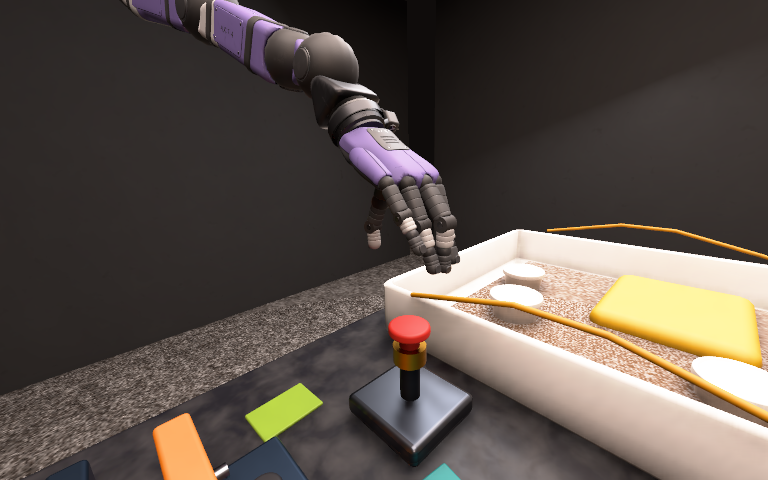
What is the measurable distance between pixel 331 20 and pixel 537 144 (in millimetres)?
1819

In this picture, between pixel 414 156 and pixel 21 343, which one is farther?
pixel 21 343

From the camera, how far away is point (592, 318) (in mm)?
566

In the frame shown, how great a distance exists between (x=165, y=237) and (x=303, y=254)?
37.73 inches

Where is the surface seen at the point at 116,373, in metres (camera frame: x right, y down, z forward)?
(-1.438, 0.718, 1.674)

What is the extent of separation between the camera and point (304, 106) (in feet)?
7.758

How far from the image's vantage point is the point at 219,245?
2.118 meters

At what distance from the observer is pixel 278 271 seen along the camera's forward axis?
8.026ft

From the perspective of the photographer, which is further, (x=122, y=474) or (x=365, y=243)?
(x=365, y=243)

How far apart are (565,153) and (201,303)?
2673 millimetres

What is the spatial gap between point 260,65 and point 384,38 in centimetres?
282.5

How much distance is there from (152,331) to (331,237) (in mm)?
1395

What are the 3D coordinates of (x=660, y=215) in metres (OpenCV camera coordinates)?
(1.626, -0.144, 1.831)

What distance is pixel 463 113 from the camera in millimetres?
2616

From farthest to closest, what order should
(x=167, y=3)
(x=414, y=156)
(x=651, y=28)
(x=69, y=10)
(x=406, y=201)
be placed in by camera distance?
1. (x=651, y=28)
2. (x=69, y=10)
3. (x=167, y=3)
4. (x=414, y=156)
5. (x=406, y=201)

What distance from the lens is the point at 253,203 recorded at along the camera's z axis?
2.226 metres

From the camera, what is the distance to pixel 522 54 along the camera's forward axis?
2196 mm

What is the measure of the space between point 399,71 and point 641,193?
2204 mm

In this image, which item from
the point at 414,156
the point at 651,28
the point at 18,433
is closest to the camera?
the point at 414,156

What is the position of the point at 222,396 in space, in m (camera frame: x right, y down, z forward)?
(-0.235, 0.228, 0.454)

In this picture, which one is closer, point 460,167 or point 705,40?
point 705,40

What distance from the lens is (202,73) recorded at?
1.888 metres

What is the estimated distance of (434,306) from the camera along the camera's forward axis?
1.631ft
